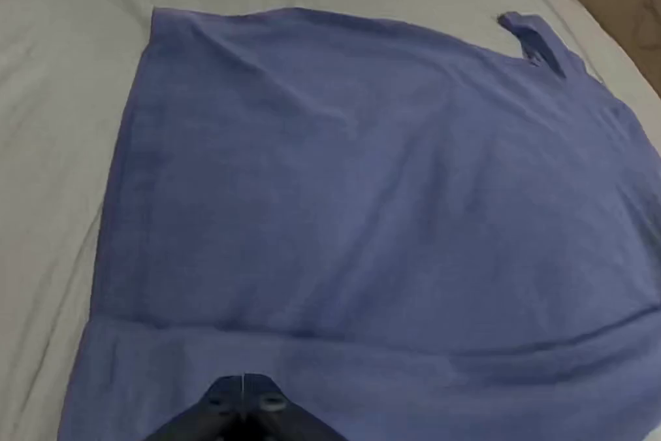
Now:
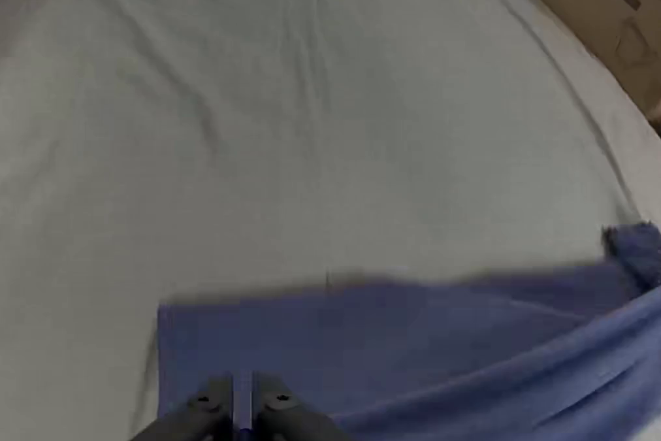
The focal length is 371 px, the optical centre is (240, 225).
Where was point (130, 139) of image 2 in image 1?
[105, 39]
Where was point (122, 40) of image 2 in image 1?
out of view
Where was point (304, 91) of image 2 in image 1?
[297, 8]
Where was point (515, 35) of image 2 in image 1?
[529, 1]
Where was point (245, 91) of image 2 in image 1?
[234, 4]
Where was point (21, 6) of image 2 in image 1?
out of view
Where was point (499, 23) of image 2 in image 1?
out of view
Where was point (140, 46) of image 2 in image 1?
out of view
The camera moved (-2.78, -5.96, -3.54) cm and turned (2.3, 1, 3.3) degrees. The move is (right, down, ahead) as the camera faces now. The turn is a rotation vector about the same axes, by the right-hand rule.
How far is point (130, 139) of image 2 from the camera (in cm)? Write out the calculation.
In image 1: (105, 39)
Lens distortion: too large to triangulate
Depth: about 30.5 cm
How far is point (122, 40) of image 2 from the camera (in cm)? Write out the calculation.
In image 1: out of view, so can't triangulate
Depth: about 38.7 cm
